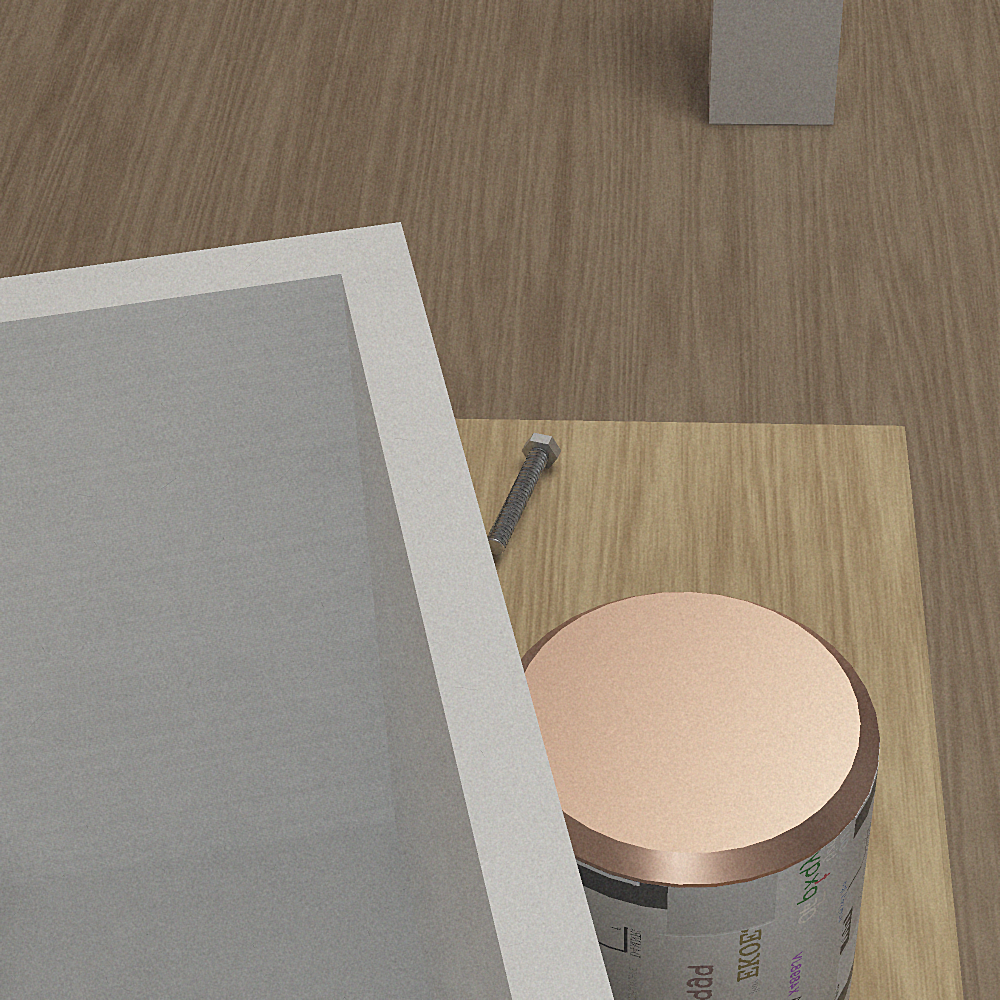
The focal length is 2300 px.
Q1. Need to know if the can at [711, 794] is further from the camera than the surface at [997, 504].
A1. No.

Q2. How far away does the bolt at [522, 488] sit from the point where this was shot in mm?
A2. 637

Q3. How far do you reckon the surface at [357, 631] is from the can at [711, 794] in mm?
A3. 115

